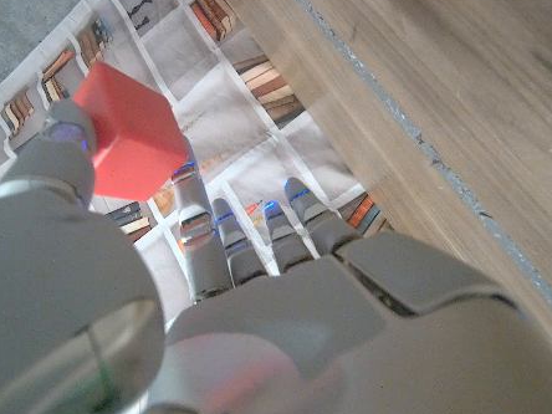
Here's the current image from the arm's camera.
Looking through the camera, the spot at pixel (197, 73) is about 63.9 centimeters away.
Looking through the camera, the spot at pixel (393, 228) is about 52.0 centimeters away.
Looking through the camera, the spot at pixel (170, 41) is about 67.9 centimeters away.
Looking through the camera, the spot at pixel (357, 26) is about 26.9 centimeters away.
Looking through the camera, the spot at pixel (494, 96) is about 18.8 centimeters away.
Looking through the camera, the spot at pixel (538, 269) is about 24.6 centimeters away.
